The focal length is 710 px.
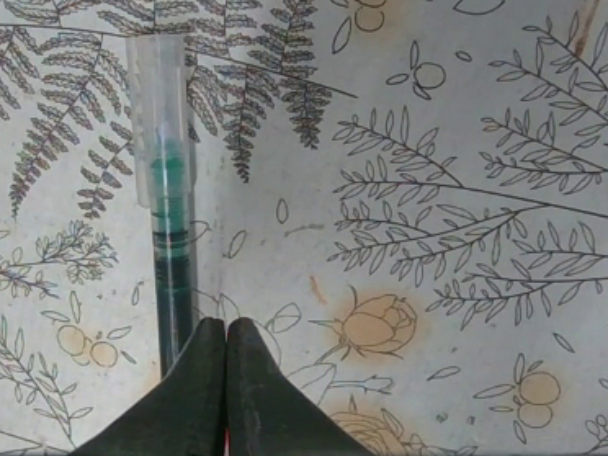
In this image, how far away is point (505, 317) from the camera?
185 millimetres

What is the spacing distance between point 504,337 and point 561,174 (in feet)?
0.14

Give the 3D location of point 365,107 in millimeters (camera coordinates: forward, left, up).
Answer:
(175, -14, 29)

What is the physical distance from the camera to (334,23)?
0.560 ft

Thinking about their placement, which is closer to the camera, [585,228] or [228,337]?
[228,337]

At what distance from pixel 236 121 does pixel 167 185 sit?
2.4 centimetres

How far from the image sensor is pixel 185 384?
101 mm

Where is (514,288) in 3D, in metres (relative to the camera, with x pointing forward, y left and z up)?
(0.183, -0.052, -0.015)

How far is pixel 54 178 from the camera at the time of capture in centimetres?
18.8

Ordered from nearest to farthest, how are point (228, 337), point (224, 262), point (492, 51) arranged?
1. point (228, 337)
2. point (492, 51)
3. point (224, 262)

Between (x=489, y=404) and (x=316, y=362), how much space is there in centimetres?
4.7

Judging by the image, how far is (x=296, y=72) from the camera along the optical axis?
0.17 metres

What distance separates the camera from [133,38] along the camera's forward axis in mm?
173

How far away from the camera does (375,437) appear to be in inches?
7.81

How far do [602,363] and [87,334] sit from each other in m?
0.14

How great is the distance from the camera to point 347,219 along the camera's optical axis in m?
0.18

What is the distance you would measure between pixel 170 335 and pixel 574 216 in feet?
0.35

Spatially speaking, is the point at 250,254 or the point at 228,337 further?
the point at 250,254

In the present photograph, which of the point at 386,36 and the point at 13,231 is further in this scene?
the point at 13,231

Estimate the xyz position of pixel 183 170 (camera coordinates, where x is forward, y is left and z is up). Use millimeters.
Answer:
(177, 31, 14)

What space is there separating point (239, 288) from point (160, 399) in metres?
0.10

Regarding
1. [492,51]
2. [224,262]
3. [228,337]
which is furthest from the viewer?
[224,262]

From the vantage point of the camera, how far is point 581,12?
16.5 cm
